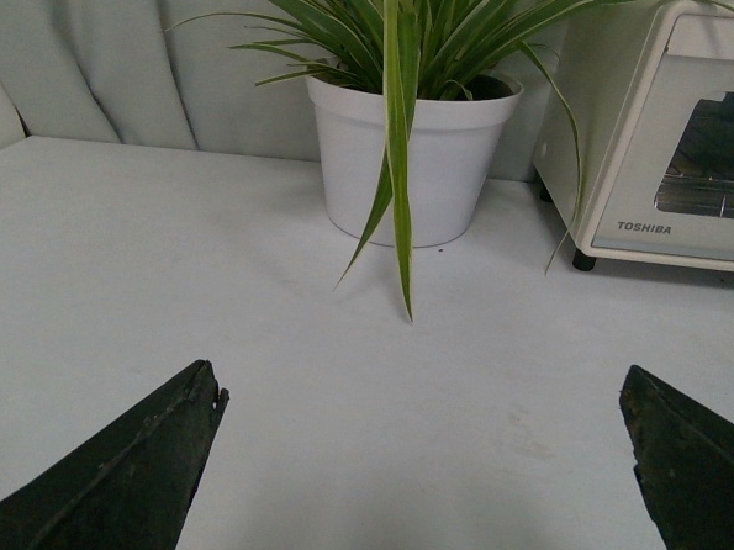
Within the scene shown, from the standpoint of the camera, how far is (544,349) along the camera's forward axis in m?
0.324

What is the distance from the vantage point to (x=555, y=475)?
0.795 ft

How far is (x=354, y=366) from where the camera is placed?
0.979ft

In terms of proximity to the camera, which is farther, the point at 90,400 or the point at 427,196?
the point at 427,196

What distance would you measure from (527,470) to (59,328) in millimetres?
292

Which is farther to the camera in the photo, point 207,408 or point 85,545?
point 207,408

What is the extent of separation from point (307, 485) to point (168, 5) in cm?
47.5

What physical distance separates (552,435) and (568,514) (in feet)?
0.151

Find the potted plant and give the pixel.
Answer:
[416,158]

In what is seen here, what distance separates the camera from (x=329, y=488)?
228 mm

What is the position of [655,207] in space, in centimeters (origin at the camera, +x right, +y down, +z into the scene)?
(20.9, -4.9, 35.4)

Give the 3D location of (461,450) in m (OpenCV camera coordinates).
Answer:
(0.049, 0.091, 0.251)

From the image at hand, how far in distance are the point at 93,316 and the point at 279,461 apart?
0.175 meters

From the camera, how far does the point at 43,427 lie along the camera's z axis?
0.812 ft

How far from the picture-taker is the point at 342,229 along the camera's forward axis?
44.2cm

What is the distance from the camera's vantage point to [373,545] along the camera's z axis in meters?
0.207

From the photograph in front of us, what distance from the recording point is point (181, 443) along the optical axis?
8.3 centimetres

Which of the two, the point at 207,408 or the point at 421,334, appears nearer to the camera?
the point at 207,408
